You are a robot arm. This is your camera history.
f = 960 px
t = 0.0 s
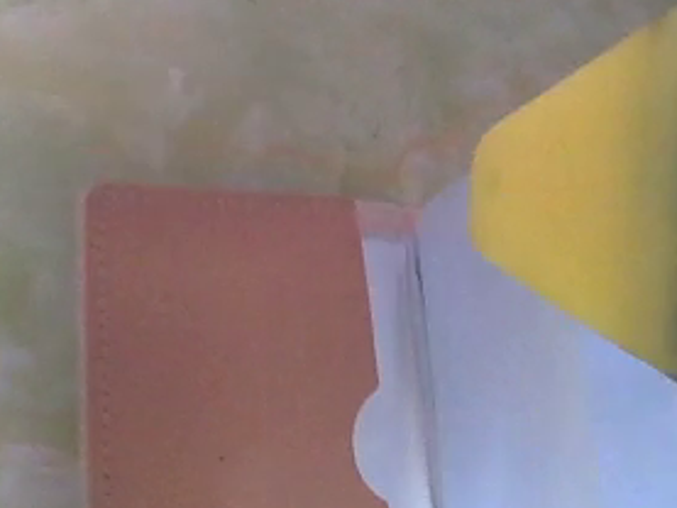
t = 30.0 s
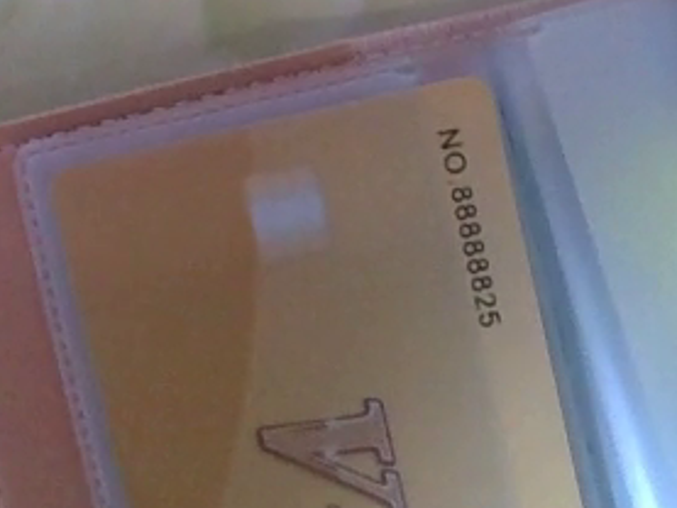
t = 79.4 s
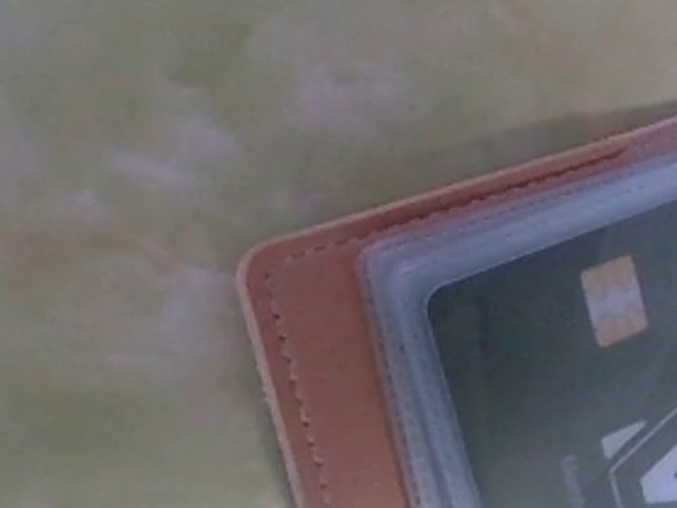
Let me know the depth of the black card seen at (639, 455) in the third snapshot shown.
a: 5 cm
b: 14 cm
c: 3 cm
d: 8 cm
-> b: 14 cm
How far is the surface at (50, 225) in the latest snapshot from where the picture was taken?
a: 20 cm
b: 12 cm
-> b: 12 cm
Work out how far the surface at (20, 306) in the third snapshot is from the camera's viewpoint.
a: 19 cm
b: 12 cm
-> b: 12 cm
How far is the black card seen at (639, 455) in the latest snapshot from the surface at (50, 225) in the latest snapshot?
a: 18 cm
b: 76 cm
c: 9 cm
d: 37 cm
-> c: 9 cm
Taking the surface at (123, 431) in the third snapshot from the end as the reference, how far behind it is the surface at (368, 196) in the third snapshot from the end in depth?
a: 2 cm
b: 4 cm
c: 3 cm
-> b: 4 cm
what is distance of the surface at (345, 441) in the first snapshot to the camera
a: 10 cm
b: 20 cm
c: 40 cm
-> b: 20 cm
